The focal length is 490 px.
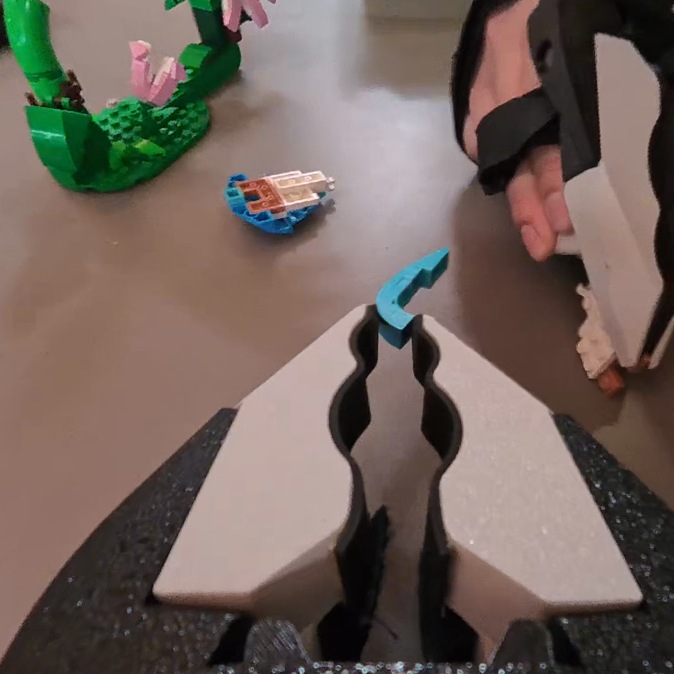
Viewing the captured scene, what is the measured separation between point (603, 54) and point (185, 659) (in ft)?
0.591

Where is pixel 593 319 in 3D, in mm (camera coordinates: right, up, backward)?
(97, 6, -174)

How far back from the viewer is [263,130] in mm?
297

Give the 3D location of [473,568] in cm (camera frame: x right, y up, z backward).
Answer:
(1.9, -3.2, -6.4)

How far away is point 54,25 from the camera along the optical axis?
1.282 ft

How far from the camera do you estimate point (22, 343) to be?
0.710ft

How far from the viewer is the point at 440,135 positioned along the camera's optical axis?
28.1 centimetres

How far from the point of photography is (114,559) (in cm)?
7.0

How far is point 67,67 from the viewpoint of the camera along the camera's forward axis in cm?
35.4

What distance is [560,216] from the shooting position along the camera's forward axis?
6.67 inches

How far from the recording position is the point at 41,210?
0.267 meters

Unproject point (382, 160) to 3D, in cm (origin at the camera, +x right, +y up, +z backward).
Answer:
(2.7, 9.4, -27.1)

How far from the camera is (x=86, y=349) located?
21.1cm
